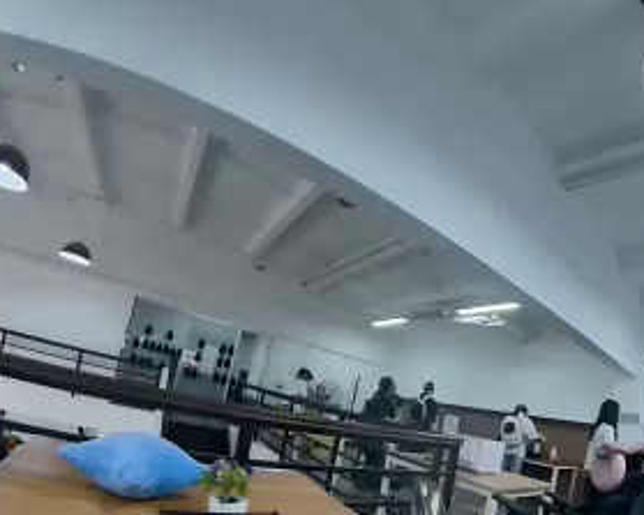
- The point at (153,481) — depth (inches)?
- Approximately 26.0in.
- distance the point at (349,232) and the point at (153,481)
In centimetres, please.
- Approximately 470.6cm.
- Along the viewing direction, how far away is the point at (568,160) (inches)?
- Approximately 104.7in.
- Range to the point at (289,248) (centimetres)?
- Approximately 624.1cm.
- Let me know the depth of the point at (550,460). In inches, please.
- Approximately 133.8in.
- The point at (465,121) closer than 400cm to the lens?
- Yes.
